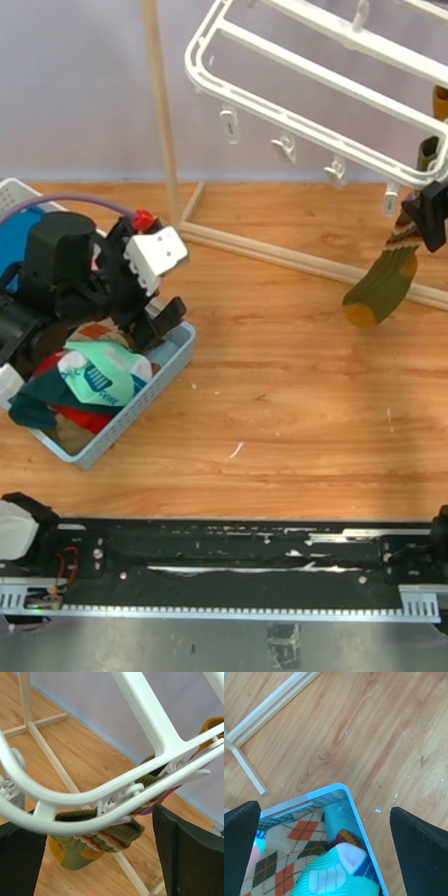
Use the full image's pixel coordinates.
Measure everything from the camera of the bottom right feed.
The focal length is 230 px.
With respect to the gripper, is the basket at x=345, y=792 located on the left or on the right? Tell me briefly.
Hmm, right.
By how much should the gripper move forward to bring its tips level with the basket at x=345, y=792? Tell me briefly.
Around 133 mm to go.
